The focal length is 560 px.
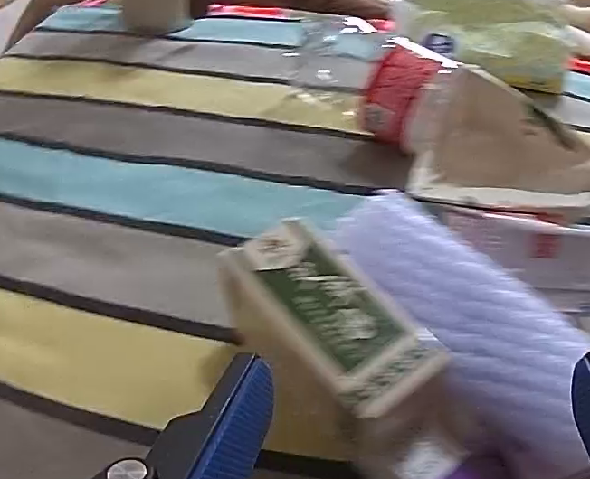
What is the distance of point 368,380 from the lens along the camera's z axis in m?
0.140

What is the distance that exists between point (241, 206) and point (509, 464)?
181mm

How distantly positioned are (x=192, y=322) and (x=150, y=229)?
0.061m

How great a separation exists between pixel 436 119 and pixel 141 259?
16.2 centimetres

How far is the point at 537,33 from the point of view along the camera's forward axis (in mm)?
357

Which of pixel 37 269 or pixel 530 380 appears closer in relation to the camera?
pixel 530 380

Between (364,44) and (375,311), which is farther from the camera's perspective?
(364,44)

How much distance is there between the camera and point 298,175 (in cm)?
30.0

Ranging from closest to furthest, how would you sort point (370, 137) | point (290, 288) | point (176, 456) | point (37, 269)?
point (176, 456) < point (290, 288) < point (37, 269) < point (370, 137)

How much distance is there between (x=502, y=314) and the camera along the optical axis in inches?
6.01

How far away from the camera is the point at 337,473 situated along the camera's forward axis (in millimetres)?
185

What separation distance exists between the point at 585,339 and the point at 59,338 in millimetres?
201

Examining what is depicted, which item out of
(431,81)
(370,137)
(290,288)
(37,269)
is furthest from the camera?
(370,137)

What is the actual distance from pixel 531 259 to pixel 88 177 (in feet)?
0.763

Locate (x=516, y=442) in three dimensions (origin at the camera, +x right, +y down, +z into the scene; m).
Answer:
(0.063, 0.061, 0.148)

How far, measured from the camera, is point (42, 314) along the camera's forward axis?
0.230 metres

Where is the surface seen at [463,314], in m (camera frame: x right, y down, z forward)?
(0.049, 0.023, 0.157)

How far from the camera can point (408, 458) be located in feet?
0.503

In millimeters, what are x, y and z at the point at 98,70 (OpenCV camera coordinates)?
(-149, -119, 378)

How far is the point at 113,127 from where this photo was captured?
1.075 ft

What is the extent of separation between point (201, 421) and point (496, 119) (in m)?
0.221

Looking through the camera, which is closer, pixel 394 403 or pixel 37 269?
pixel 394 403

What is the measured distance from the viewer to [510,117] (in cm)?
25.3
